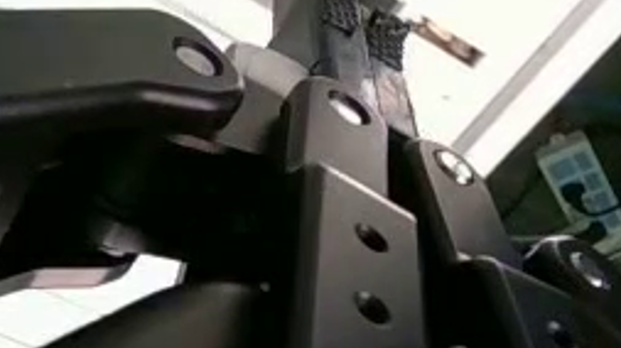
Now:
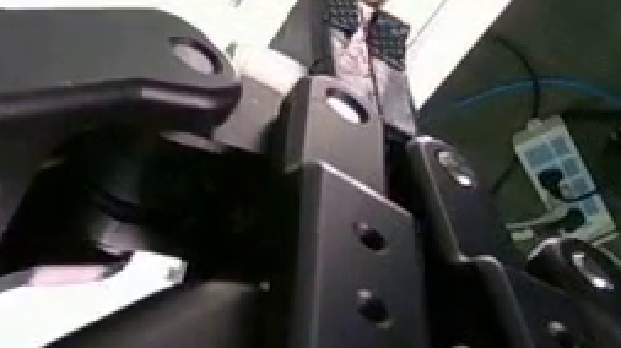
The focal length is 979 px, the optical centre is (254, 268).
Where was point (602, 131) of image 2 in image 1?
out of view
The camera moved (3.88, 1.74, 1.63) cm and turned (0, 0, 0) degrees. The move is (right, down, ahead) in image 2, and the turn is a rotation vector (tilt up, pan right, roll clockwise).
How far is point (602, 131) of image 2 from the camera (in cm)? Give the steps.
Same point in image 1: out of view, so can't triangulate
Depth ≈ 132.9 cm
